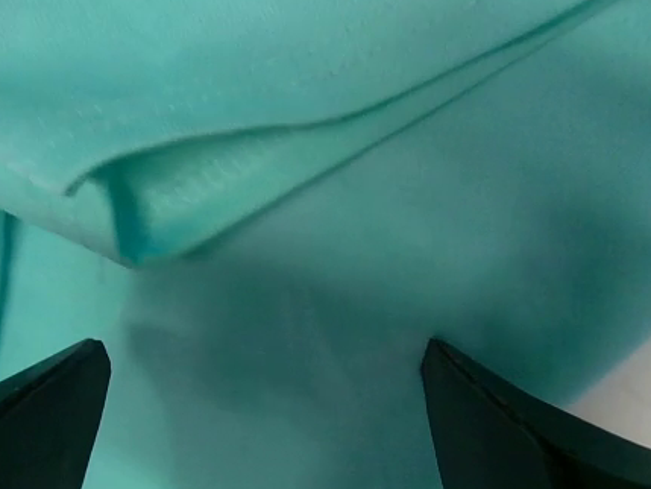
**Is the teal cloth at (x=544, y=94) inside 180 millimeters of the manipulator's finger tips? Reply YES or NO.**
YES

